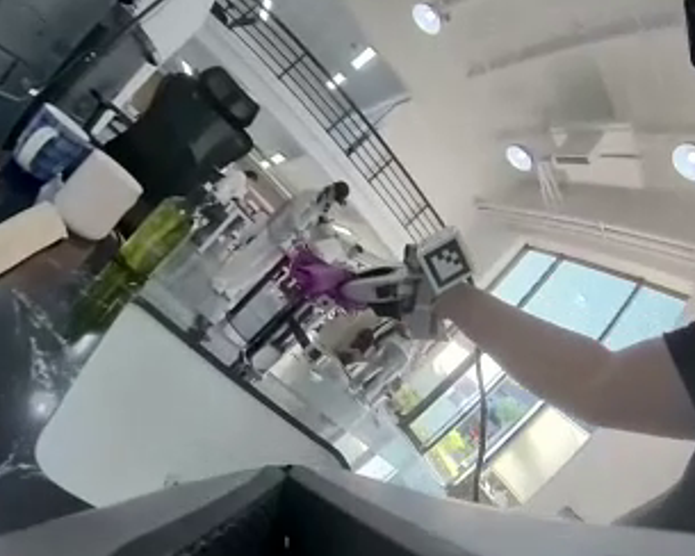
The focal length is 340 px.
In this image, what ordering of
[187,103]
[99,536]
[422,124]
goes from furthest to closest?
[422,124] > [187,103] > [99,536]

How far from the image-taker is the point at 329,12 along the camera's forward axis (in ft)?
15.852

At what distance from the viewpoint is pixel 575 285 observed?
15.871ft

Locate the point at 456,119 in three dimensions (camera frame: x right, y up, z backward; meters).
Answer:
(1.870, 2.621, -5.516)

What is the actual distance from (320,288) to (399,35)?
231.27 inches

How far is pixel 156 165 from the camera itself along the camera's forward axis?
1408 millimetres

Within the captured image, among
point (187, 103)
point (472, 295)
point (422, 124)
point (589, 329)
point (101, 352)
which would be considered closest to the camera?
point (101, 352)

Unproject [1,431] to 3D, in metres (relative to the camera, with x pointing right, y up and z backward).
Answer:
(-0.166, -0.076, -0.106)

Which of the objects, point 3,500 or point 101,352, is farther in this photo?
point 101,352

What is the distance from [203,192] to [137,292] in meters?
0.160

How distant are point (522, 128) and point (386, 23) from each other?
2733mm

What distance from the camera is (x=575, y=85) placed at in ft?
13.330

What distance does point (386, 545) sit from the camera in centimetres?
6.4

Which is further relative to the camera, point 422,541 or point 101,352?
point 101,352

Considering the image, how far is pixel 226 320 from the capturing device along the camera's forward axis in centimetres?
273.2

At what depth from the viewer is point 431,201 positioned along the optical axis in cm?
630.1

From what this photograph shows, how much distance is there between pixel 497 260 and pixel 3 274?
6453 mm

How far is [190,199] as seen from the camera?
42.2cm

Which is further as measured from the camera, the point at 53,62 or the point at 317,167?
the point at 317,167

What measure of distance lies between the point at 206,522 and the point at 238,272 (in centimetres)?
319.7

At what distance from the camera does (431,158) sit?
5.932m

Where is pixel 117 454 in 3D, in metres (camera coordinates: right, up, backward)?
(-0.146, -0.116, -0.175)

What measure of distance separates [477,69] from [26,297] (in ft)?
20.288
